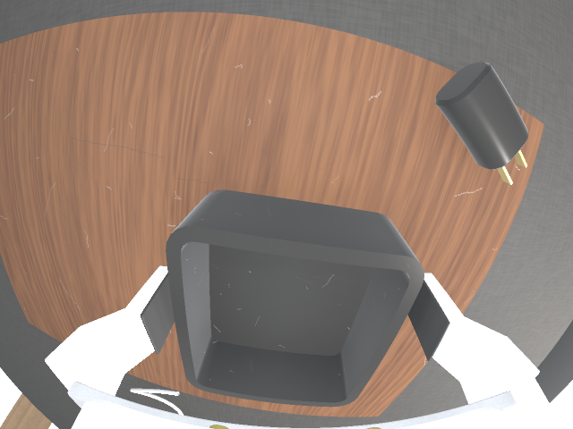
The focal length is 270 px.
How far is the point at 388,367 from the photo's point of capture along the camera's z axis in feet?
0.554

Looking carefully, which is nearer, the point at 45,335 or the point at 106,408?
the point at 106,408

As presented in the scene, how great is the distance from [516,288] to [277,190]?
180 mm

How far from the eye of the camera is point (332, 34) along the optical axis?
0.092 metres

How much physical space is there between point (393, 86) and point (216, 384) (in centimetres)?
17.4

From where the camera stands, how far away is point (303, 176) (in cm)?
11.7

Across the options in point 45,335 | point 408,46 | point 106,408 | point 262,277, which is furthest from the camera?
point 45,335

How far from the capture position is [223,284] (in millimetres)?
138

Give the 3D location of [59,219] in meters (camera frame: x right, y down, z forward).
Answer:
(-0.147, 0.003, 0.132)

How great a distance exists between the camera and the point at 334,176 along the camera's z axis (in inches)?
4.58

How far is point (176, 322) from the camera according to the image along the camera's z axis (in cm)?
10.4

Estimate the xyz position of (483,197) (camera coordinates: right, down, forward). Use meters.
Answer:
(0.103, -0.009, 0.116)

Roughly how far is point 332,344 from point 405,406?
14.1 centimetres

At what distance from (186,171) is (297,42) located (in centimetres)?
7.5

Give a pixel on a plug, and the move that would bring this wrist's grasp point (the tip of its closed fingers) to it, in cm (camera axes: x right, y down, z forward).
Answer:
(484, 117), offset (7.1, -7.2, -3.7)

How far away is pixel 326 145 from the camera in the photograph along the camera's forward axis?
11.1 centimetres

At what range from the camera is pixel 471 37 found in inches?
3.39

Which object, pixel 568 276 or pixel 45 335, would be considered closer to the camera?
pixel 568 276

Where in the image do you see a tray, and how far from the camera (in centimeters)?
(286, 301), 14.1 centimeters
